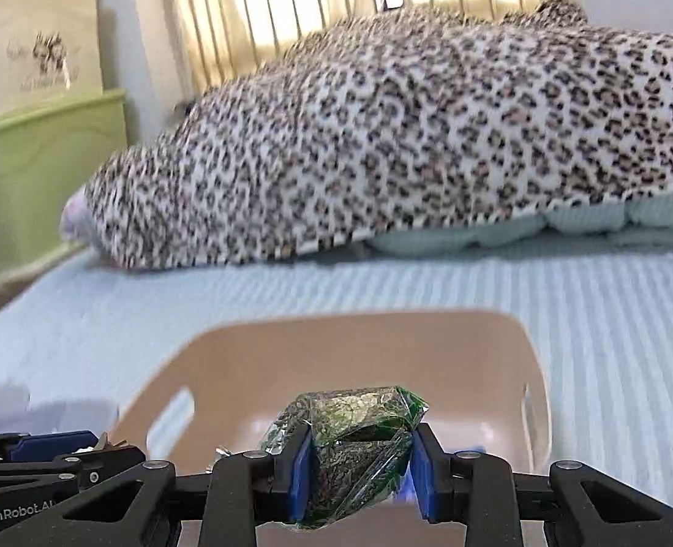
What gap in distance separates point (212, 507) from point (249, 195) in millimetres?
766

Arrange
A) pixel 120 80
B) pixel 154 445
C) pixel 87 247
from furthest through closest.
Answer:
1. pixel 120 80
2. pixel 87 247
3. pixel 154 445

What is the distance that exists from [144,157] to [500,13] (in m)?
1.544

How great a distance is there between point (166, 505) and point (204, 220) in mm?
828

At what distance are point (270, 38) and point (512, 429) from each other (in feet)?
6.910

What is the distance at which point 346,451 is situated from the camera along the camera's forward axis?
0.415 feet

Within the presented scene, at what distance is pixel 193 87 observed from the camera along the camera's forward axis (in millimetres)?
1711

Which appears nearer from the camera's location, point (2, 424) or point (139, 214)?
point (2, 424)

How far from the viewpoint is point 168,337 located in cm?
66.3

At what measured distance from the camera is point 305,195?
75.9 centimetres

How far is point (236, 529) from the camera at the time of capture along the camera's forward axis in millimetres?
64

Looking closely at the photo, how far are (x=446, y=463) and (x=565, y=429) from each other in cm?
32.5

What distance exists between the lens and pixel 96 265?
1.140 m

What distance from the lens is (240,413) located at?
449 mm

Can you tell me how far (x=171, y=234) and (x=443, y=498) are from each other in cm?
89.6

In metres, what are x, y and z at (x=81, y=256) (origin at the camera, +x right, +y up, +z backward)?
(-0.755, 0.069, -1.209)

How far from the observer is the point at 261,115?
0.821 meters

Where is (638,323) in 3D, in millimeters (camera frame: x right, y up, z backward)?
(359, -50, -458)

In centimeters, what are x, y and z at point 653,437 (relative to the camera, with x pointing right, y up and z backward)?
(27.4, -13.4, -30.7)

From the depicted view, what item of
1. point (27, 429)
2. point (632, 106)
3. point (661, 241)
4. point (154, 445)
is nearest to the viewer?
point (154, 445)

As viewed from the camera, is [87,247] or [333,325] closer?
[333,325]

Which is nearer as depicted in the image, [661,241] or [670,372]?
[670,372]

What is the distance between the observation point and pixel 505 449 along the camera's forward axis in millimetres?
352
